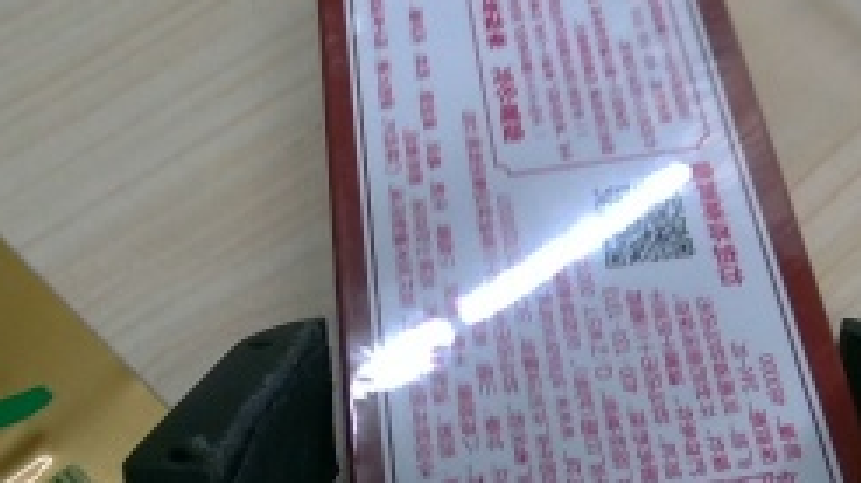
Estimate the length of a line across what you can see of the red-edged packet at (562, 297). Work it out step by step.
True size ≈ 5.6 cm
Edges: (340, 323), (810, 269)
Apparent size = √((810 - 340)² + (323 - 269)²) = 473 px
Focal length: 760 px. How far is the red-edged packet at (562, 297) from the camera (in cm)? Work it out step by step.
Distance from the camera = focal length · true size / apparent size = 760 · 5.6 / 473 = 9.0 cm
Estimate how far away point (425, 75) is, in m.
0.094
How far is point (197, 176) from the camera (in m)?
0.132
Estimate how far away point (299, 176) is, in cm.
13.1
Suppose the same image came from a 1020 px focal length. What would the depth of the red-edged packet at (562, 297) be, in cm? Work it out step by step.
Distance from the camera = focal length · true size / apparent size = 1020 · 5.6 / 473 = 12.1 cm
